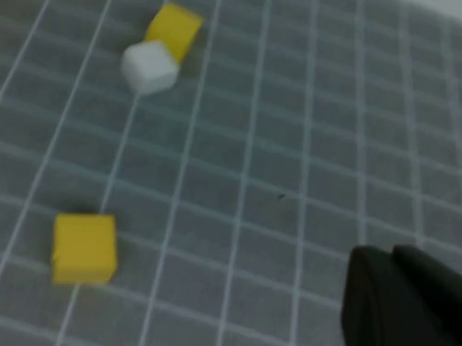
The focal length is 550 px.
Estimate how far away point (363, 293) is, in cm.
10.4
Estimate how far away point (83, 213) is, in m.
0.384
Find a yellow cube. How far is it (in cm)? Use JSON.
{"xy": [84, 238], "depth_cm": 33.8}
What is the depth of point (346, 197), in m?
0.454
